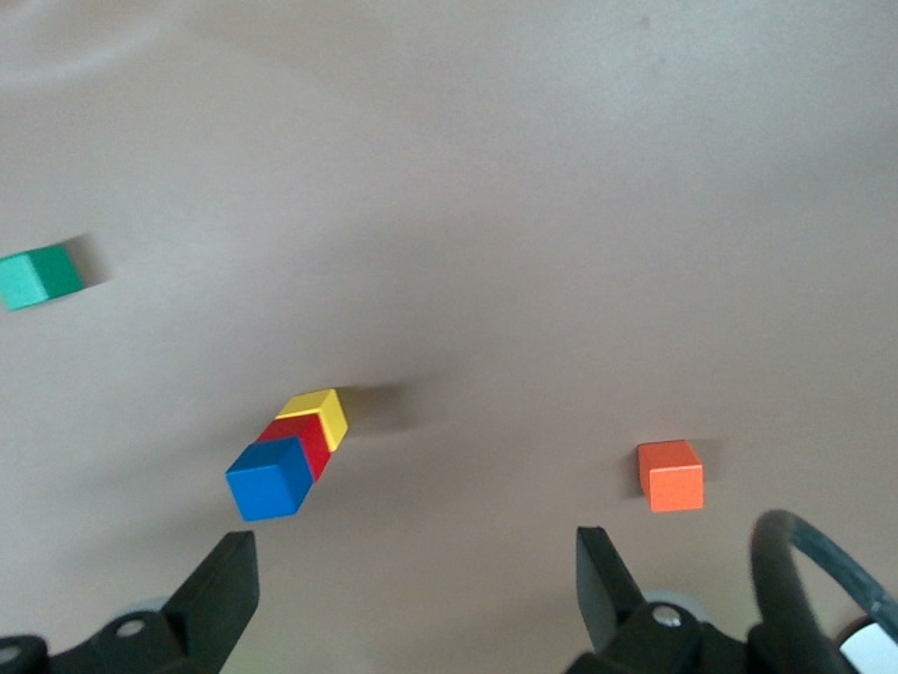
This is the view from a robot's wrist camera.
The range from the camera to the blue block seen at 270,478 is 44.3 cm.
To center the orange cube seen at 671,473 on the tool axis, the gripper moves 22.4 cm to the right and 11.0 cm down.
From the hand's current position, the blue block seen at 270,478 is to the left.
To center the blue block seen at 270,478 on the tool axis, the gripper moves 13.6 cm to the left and 8.6 cm down.
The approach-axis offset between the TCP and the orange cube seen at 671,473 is 34.2 cm.
